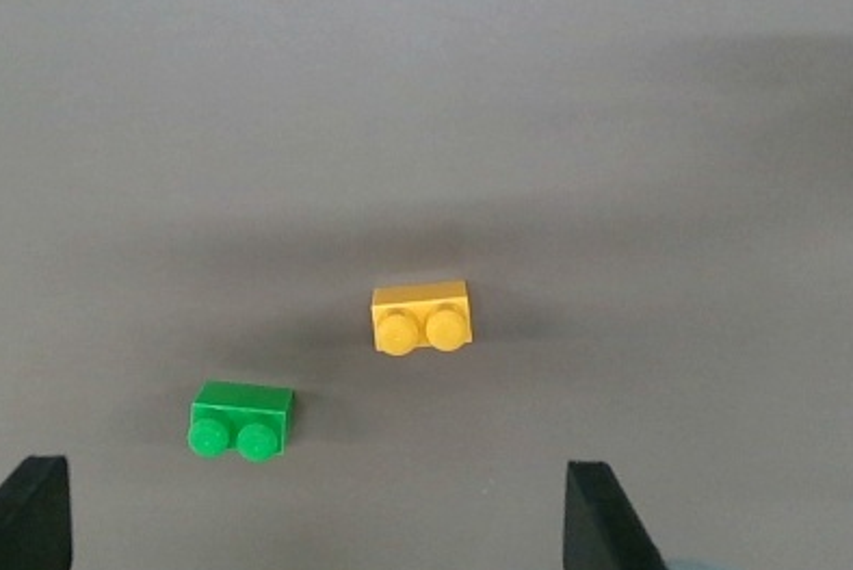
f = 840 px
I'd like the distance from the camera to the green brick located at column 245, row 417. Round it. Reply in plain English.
About 21 in from the camera.
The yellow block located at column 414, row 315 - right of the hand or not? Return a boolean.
True
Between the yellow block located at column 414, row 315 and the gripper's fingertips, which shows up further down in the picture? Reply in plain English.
In the picture, the gripper's fingertips appear further down.
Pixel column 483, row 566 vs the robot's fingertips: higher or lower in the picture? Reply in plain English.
Pixel column 483, row 566 is lower in the picture.
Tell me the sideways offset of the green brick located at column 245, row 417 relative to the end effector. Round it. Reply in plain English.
Probably 3 in to the left.
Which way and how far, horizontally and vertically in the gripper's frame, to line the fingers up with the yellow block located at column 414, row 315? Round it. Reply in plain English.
Shift 1 in to the right and 3 in down.
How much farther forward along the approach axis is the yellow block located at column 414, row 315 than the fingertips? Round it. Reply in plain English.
14 in or so.
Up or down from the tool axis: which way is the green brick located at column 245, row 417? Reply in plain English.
To aim directly at the green brick located at column 245, row 417, the end effector must shift, in its own frame, down.
